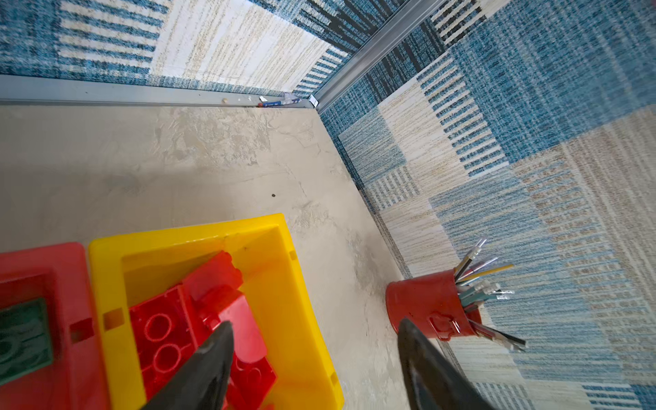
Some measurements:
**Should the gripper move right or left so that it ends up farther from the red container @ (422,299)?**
left

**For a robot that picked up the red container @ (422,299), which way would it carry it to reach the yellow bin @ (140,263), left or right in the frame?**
left

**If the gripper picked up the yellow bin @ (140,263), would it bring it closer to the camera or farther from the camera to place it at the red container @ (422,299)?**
farther

